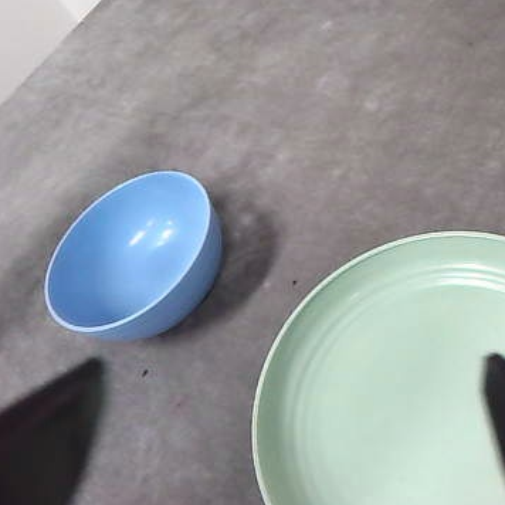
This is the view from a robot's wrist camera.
Exceeds 0.3m in width: the blue bowl? (Y/N) Answer: N
Could you estimate how far the blue bowl is from the camera? Answer: It's 0.502m away.
What distance separates the green plate @ x=378, y=465 from the blue bowl @ x=135, y=263? Answer: Roughly 0.256m in a straight line.
